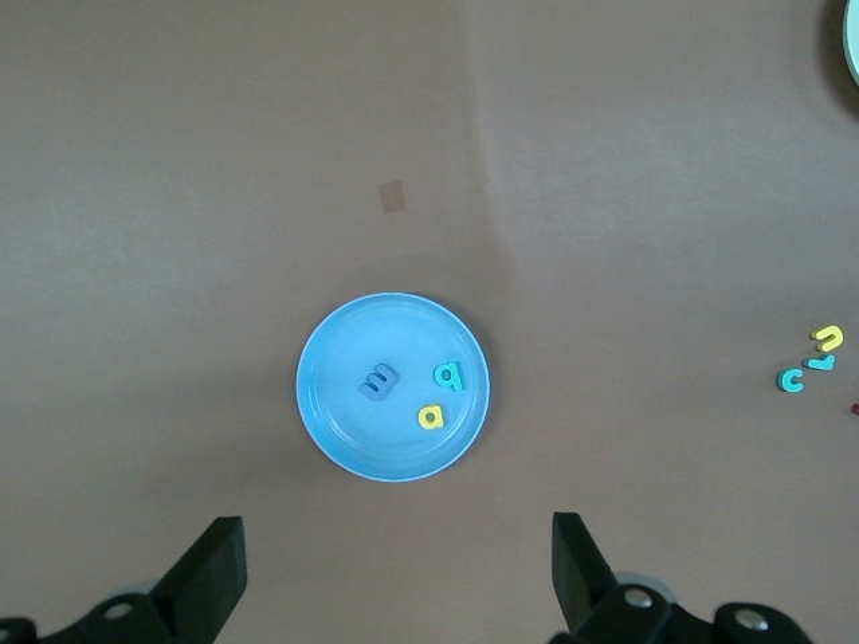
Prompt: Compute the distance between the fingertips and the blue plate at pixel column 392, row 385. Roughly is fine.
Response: approx. 15 in

